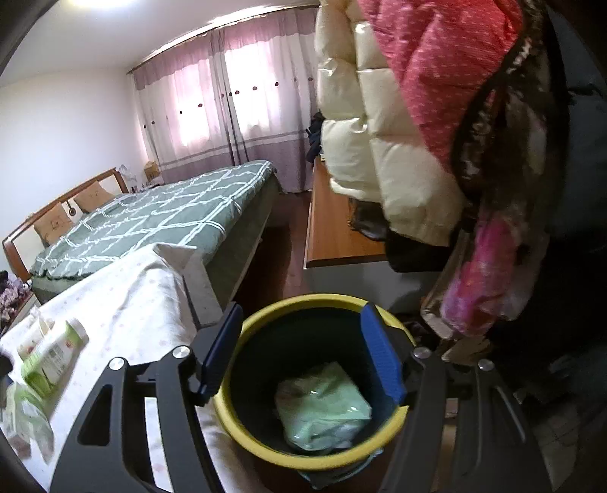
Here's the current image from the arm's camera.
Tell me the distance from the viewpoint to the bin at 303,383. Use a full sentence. Seen from the camera, the bin at 303,383 lies at a depth of 333 millimeters.
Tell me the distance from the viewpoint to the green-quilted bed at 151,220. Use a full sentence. Seen from the camera, the green-quilted bed at 151,220 lies at a depth of 1244 millimeters.
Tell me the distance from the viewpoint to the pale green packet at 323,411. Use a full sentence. Seen from the camera, the pale green packet at 323,411 lies at a depth of 291 millimeters.
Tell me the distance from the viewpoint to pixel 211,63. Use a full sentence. Seen from the camera, pixel 211,63 lies at a depth of 2097 millimeters.
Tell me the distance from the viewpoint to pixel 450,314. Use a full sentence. Seen from the camera, pixel 450,314 lies at a depth of 231 millimeters.
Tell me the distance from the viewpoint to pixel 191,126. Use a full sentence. Seen from the camera, pixel 191,126 lies at a depth of 2588 millimeters.
